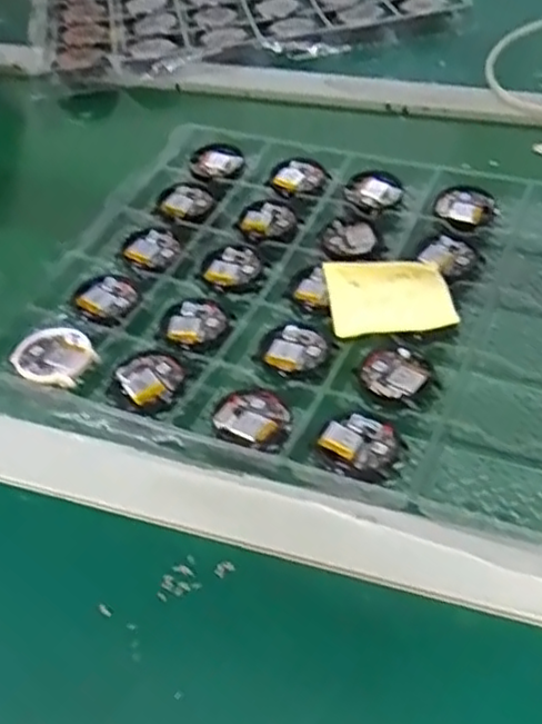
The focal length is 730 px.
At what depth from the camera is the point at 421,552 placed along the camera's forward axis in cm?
35.4

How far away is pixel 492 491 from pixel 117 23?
663 mm

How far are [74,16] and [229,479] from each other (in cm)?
64.3

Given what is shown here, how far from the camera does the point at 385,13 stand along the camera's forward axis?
0.761m

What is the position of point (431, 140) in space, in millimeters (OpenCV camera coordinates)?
(138, -189, 634)

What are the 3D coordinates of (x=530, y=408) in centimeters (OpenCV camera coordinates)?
(14.9, 2.7, 41.5)

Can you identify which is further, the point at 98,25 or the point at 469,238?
the point at 98,25

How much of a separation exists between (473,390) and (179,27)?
55.4 cm

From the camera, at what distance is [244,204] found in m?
0.570

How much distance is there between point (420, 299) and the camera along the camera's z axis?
18.27 inches

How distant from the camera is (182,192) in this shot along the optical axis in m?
0.587

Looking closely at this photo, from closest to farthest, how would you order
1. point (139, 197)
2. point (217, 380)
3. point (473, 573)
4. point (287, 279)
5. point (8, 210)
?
point (473, 573) → point (217, 380) → point (287, 279) → point (139, 197) → point (8, 210)

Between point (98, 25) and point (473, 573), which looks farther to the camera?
point (98, 25)

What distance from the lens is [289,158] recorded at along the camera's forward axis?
0.601 metres

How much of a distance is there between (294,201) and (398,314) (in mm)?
156

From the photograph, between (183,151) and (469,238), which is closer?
(469,238)

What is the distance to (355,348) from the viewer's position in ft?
1.470

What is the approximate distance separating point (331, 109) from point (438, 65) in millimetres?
112

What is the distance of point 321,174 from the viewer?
587mm

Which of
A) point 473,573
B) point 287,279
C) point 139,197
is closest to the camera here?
point 473,573

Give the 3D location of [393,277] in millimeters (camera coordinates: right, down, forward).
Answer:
(81, -55, 482)

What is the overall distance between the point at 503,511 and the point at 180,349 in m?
0.222

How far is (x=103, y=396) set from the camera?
0.444 meters
